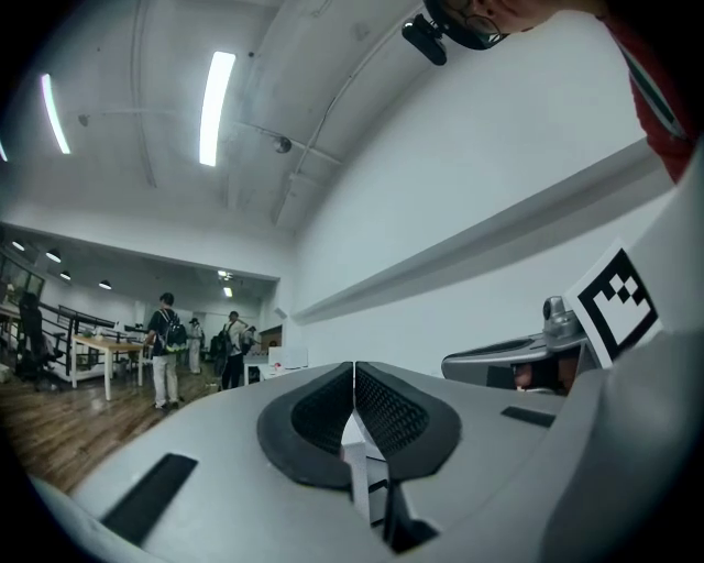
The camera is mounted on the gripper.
(1) How far into the scene is pixel (x=371, y=278), counting from the camera (centimeters)? Number only.
Solution: 104.0
(2) How far into the scene is pixel (x=449, y=144), counting from the camera (centimeters)? Number only.
Solution: 64.0
(3) How far into the scene is pixel (x=330, y=194), counting from the camera (centimeters)? Number only.
Solution: 180.3
(4) How far into the scene is pixel (x=438, y=330), counting from the camera (centimeters)? Number only.
Solution: 76.0
(5) How far into the scene is pixel (x=260, y=152), counting from the camera (centimeters)? Number only.
Solution: 154.8
(6) How far into the scene is pixel (x=435, y=211), counting from the camera (centimeters)? Number only.
Solution: 69.5
(7) Can you tell how far pixel (x=301, y=319) is from the camera (centimeters)? Number only.
Solution: 233.2
